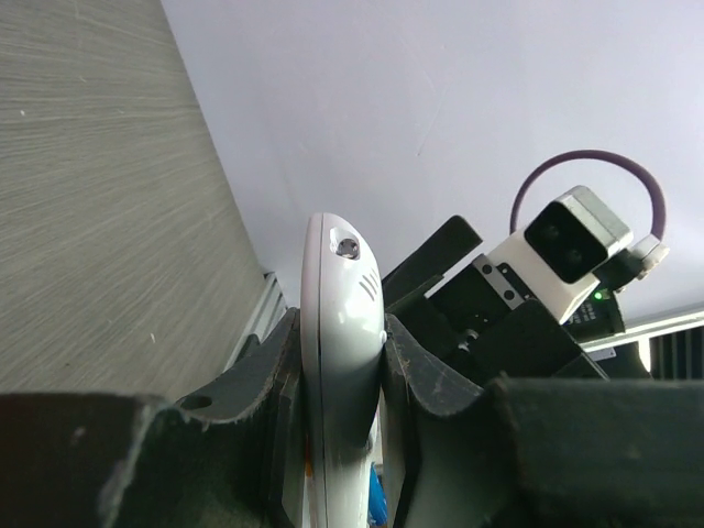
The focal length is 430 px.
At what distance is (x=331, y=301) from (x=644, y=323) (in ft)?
3.01

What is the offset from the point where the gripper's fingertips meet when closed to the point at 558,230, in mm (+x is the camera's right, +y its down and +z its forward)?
(116, -38, 87)

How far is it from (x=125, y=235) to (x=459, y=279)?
0.946 ft

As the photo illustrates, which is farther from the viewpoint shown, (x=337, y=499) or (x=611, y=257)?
(x=611, y=257)

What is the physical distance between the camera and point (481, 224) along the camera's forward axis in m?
0.76

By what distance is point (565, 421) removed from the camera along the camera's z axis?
32 mm

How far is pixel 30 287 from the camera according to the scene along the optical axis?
0.26 meters

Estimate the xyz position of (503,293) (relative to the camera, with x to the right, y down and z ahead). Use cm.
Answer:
(8.9, 1.6, 25.6)

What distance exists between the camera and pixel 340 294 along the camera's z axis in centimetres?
9.6

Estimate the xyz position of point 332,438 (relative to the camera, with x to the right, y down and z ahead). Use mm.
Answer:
(-5, 41, 102)

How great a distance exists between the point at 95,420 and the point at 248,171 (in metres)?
0.72

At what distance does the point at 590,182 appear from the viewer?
72.5 centimetres

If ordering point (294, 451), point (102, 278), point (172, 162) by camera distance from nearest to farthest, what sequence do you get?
point (294, 451) → point (102, 278) → point (172, 162)

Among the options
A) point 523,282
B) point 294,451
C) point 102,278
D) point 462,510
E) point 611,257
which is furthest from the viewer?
point 102,278

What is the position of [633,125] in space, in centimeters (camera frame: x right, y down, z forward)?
(45.5, -22.8, 69.3)

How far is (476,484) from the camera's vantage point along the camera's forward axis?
45 mm

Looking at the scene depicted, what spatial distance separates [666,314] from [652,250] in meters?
0.74

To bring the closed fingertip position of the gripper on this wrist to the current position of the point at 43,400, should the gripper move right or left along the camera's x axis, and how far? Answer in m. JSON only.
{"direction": "left", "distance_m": 0.021}

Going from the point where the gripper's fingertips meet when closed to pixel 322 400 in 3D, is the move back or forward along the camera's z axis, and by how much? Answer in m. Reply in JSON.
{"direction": "back", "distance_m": 0.050}

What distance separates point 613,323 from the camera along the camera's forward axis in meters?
0.29

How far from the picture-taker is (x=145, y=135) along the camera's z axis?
46.0cm

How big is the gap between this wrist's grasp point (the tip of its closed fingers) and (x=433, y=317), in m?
0.13

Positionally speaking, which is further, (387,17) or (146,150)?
(387,17)

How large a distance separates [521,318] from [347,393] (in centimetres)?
17.2

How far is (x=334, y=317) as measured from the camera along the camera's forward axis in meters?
0.09

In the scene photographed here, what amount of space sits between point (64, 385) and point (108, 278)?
9.6cm

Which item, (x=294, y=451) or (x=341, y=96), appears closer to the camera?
(x=294, y=451)
